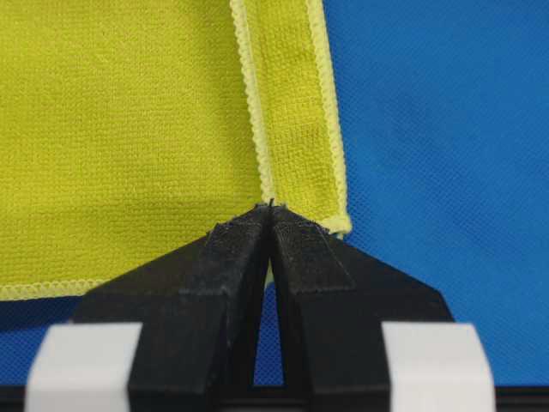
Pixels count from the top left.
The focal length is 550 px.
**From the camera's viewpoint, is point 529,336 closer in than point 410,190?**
Yes

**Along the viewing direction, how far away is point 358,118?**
16.6 centimeters

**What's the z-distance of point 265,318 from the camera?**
16.3 centimeters

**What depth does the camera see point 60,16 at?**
16.4 centimeters

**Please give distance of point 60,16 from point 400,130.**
10.9 centimeters

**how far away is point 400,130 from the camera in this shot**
16.6 centimeters

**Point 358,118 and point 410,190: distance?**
2.7 centimeters

